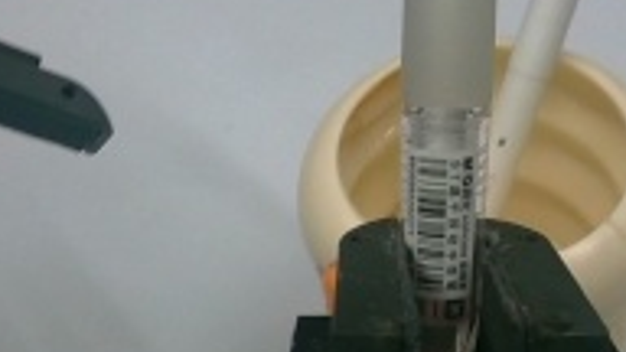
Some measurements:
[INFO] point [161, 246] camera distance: 12.2 inches
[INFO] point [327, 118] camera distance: 8.0 inches
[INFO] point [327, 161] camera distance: 7.5 inches
